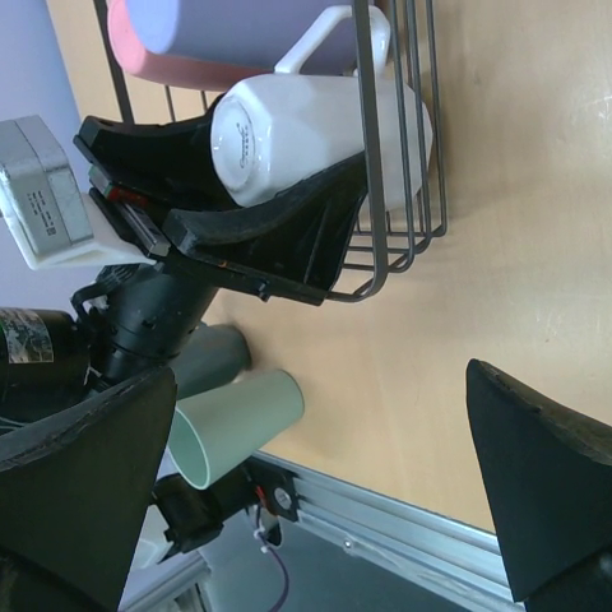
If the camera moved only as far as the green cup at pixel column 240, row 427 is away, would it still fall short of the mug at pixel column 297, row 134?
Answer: no
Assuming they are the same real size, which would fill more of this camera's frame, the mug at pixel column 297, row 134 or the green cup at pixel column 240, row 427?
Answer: the mug
